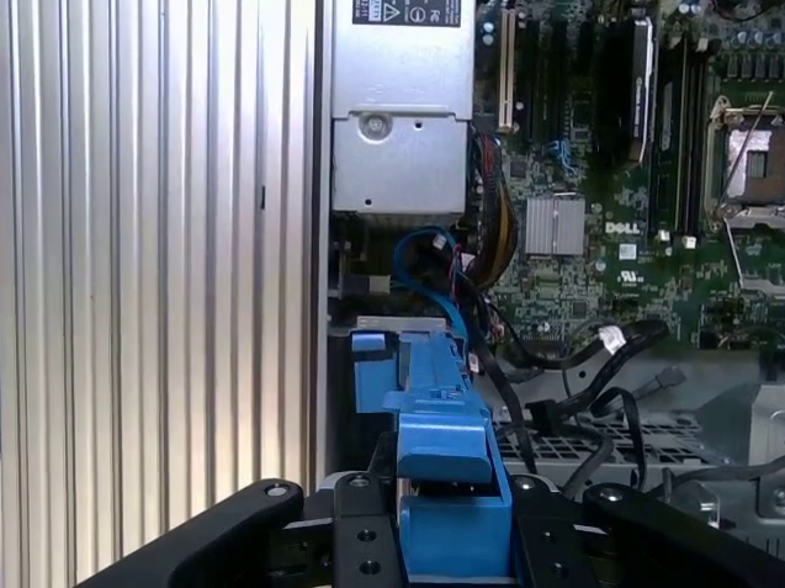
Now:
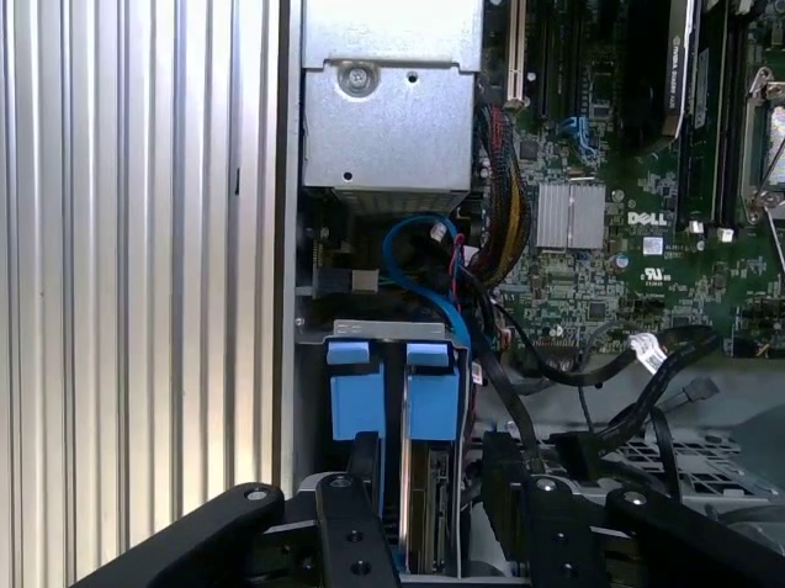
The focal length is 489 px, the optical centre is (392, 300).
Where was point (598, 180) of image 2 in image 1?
[579, 195]
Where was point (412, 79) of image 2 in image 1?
[418, 125]
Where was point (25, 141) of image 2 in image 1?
[78, 163]
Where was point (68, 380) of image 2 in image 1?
[115, 372]
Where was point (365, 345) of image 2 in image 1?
[382, 336]
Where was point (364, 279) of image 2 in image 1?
[378, 282]
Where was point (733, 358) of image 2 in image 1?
[700, 349]
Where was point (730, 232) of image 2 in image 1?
[693, 239]
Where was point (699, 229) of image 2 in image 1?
[666, 237]
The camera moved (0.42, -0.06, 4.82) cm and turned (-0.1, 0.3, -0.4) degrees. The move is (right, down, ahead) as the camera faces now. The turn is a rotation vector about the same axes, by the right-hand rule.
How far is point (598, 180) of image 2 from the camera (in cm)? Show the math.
In image 1: (579, 195)
Lens distortion: small
With the camera's turn undone = (579, 195) rotated by (0.1, -0.3, 0.4) degrees = (577, 196)
Parallax in x = 577 - 598 = -21 px
Pixels from centre = 577 - 392 = 185 px
Depth = (focal length × move right - pixels from centre × move ahead) / parallax = (489 × 0.42 - 185 × 4.82) / (-21) = (205.38 - 891.7) / (-21) = -686.32 / (-21) = 32.7 cm
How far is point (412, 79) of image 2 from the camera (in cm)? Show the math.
In image 1: (418, 125)
Lens distortion: small
With the camera's turn undone = (418, 125) rotated by (0.1, -0.3, 0.4) degrees = (417, 124)
Parallax in y = 124 - 79 = 45 px
Pixels from centre = 124 - 300 = -176 px
Depth = (focal length × move down - pixels from centre × move ahead) / parallax = (489 × (-0.06) - (-176) × 4.82) / 45 = (-29.34 - (-848.32)) / 45 = 818.98 / 45 = 18.2 cm
